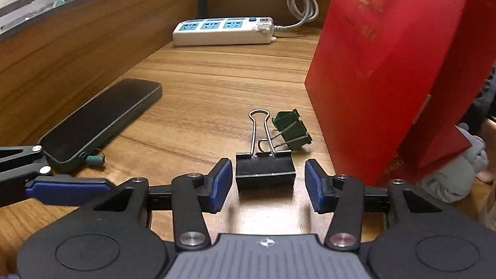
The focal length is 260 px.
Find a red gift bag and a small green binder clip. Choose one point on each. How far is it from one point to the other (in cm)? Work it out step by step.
Red gift bag: at (413, 36), depth ≈ 12.0 cm
Small green binder clip: at (292, 131), depth ≈ 22.0 cm
Offset across the image ≈ 8.4 cm
Depth offset = 22.0 - 12.0 = 10.0 cm
Straight-line distance = √(offset across the image² + depth offset²) = √(8.4² + 10.0²) = 13.1 cm
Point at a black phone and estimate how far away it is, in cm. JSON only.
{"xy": [103, 122], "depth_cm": 23.9}
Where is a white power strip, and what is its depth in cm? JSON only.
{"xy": [224, 31], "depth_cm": 45.4}
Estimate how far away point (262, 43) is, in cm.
46.3
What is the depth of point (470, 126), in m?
0.179
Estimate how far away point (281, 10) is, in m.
0.551
